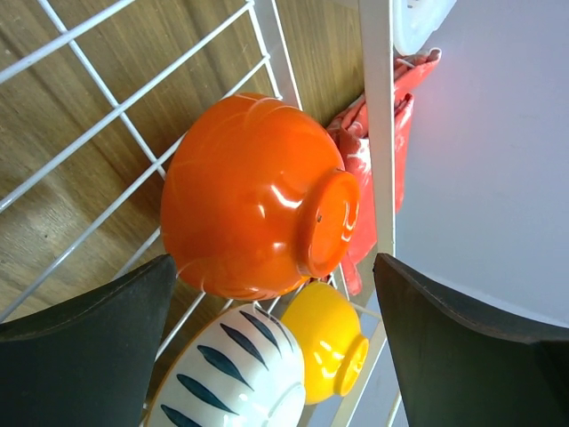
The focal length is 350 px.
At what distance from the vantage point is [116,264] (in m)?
0.194

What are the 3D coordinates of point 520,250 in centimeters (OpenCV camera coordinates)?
(39.4, 5.9, 58.2)

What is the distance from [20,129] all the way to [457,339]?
0.556 ft

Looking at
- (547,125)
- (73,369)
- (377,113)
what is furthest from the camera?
(547,125)

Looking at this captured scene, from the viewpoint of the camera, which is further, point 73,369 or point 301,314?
point 301,314

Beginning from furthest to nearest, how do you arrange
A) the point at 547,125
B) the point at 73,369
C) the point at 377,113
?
1. the point at 547,125
2. the point at 377,113
3. the point at 73,369

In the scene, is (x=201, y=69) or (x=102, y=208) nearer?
(x=102, y=208)

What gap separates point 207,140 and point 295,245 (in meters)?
0.057

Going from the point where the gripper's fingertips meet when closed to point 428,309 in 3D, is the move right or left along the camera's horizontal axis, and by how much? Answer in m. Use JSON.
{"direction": "right", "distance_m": 0.043}

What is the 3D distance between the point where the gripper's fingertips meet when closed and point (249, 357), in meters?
0.069

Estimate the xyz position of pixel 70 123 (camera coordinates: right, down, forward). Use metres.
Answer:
(-0.096, -0.041, 0.154)

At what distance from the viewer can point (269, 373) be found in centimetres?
18.9

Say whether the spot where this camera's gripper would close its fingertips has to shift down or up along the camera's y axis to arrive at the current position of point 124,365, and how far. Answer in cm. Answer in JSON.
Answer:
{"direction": "down", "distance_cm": 2.5}

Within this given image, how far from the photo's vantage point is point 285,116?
6.17 inches

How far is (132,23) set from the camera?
6.44 inches

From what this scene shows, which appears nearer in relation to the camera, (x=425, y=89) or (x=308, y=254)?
(x=308, y=254)

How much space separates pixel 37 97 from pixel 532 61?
1.463 ft

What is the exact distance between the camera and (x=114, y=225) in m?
0.186

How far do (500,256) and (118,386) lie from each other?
0.674 metres

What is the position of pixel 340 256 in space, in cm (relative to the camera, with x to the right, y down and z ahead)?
(2.8, 2.1, 18.2)

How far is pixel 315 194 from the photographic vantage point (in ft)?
0.481

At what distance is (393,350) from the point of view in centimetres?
12.2

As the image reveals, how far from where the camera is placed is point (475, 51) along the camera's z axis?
389 mm

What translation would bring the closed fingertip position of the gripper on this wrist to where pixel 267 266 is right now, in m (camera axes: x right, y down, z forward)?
(-0.002, 0.002, 0.001)

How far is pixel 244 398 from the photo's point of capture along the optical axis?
177 mm

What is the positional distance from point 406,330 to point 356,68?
1.098 ft

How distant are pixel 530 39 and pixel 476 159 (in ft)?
0.565
